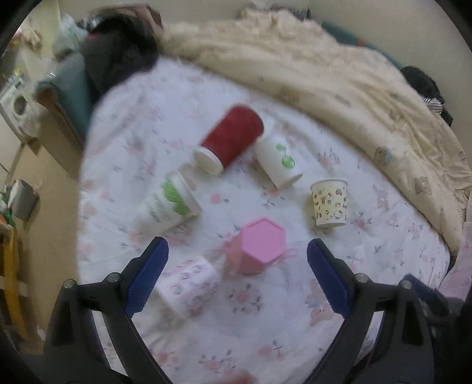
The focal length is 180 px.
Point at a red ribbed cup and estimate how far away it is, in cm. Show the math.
Location: (233, 135)
Edge pixels: (215, 126), (241, 153)
Size in the image = sqrt((241 - 215)**2 + (153 - 126)**2) = 37 px
True size ~ 6.9 cm
Depth = focal length * true size / size in the image = 180 * 6.9 / 37 = 33.6 cm
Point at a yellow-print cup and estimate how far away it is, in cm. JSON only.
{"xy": [330, 193], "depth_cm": 26.3}
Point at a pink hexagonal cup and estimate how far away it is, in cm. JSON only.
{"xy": [259, 242], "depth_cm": 18.2}
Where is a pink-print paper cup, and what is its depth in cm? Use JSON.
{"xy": [184, 288], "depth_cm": 17.7}
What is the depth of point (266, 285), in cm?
24.1
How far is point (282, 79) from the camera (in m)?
0.409
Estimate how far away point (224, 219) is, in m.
0.288
